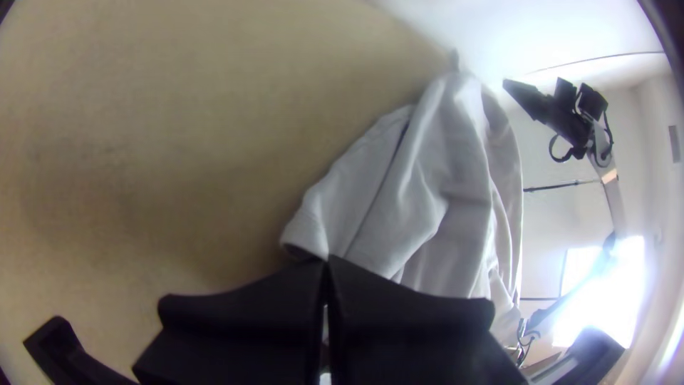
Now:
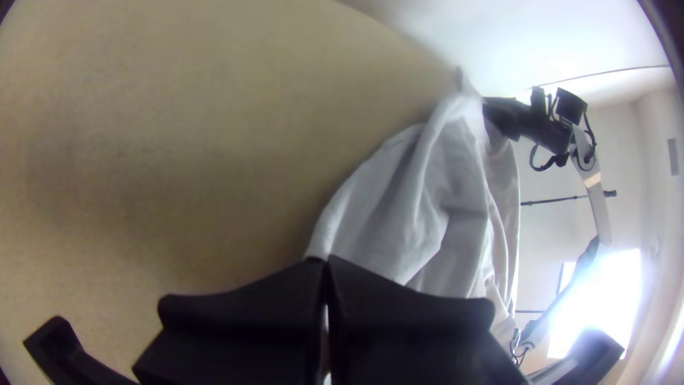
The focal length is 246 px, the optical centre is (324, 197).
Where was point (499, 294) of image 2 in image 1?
[504, 285]
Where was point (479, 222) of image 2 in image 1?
[482, 211]
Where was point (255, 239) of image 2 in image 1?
[237, 236]
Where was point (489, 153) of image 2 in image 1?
[489, 137]
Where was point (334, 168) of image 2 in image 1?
[319, 159]
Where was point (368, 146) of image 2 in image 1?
[357, 134]
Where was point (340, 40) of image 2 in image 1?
[324, 27]
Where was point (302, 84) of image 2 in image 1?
[283, 74]
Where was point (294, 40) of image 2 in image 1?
[275, 30]
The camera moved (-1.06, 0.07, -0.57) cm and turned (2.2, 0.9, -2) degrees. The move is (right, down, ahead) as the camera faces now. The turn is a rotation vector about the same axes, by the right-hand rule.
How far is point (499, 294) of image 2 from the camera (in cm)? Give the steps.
In image 1: (504, 285)
Lens distortion: too large to triangulate
Estimated depth ≈ 34.0 cm
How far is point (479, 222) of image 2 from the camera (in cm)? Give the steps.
In image 1: (482, 211)
Lens distortion: too large to triangulate
Estimated depth ≈ 19.5 cm
